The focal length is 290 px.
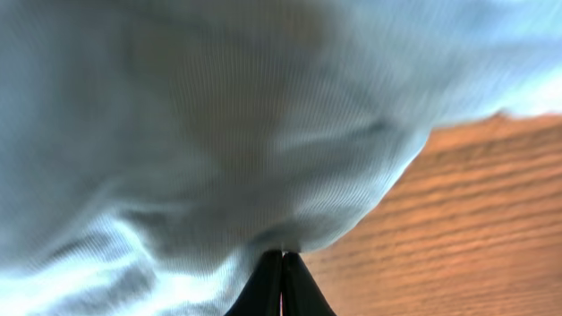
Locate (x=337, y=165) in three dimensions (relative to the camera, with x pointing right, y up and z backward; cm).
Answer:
(1.7, -0.2, -8.9)

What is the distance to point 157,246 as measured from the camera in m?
0.10

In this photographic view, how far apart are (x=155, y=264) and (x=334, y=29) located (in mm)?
92

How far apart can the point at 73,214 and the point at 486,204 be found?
0.14 meters

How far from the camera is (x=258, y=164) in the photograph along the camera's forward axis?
0.287 feet

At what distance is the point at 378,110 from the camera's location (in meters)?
0.08

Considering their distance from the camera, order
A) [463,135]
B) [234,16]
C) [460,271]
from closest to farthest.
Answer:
[234,16] < [463,135] < [460,271]

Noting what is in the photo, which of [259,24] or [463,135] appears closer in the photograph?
[259,24]

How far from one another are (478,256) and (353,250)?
0.06m

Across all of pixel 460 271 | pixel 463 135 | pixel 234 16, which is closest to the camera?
pixel 234 16

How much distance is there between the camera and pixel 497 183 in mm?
103

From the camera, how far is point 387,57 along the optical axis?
7.7 cm

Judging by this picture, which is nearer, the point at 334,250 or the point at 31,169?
the point at 31,169

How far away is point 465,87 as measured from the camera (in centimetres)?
8.3

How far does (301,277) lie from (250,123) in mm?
43

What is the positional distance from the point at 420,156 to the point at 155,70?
8.1cm

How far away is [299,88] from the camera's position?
0.08m

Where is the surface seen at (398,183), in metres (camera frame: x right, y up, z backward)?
(0.039, -0.008, -0.096)

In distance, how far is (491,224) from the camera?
113 millimetres

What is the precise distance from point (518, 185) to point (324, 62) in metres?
0.09

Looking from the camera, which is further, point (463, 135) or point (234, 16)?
point (463, 135)

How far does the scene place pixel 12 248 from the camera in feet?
0.29

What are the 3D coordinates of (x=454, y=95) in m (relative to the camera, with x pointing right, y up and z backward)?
(0.050, 0.018, -0.084)
